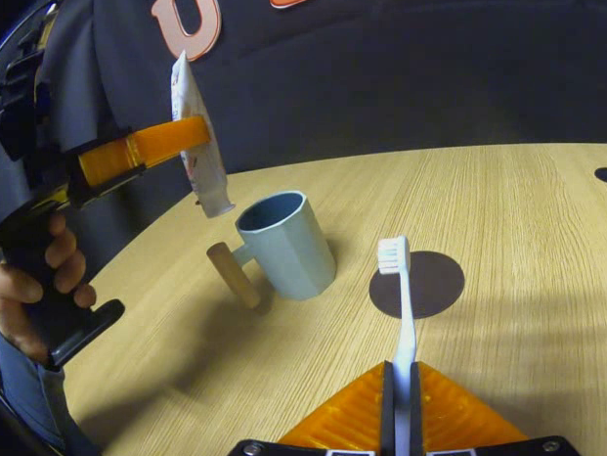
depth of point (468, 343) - 18cm.
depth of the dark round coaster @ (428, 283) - 25cm.
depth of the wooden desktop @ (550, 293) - 18cm.
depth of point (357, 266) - 31cm.
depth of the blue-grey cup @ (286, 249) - 26cm.
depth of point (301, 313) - 28cm.
